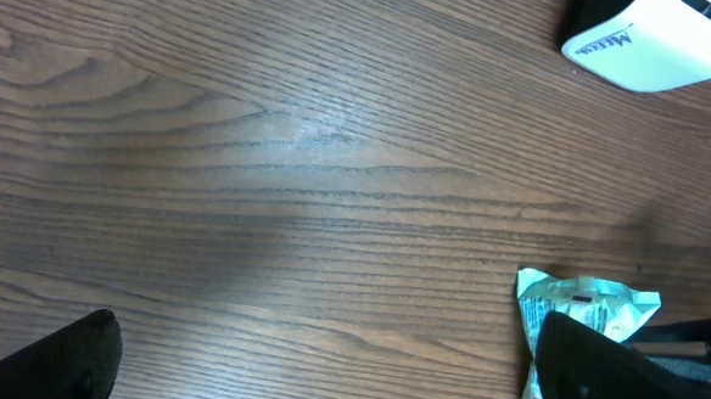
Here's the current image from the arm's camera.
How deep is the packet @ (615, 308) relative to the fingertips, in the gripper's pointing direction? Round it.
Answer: Approx. 13 cm
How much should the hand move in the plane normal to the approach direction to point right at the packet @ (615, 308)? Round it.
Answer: Right: 19 cm / down: 11 cm
